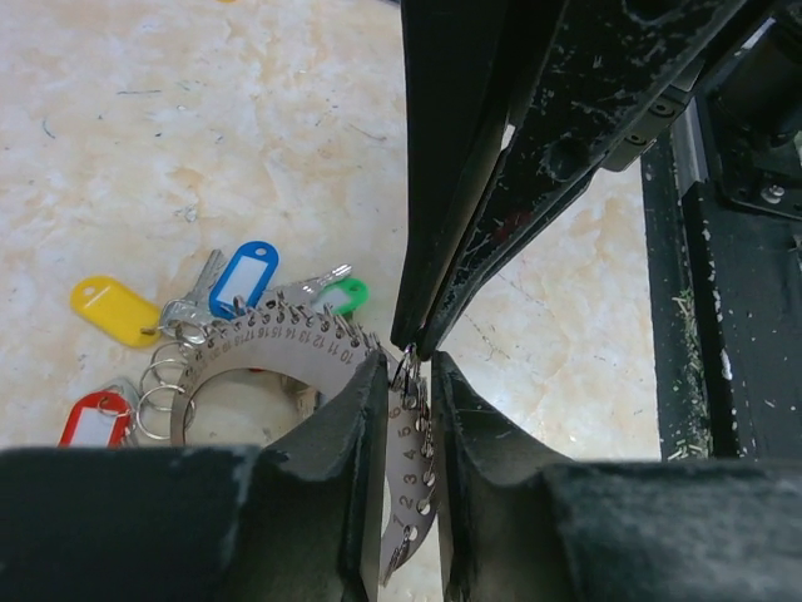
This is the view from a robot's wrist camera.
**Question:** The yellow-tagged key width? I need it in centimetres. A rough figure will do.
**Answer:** roughly 2cm

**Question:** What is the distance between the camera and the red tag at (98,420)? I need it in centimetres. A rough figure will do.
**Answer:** roughly 20cm

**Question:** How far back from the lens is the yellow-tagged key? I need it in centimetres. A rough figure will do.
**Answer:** roughly 23cm

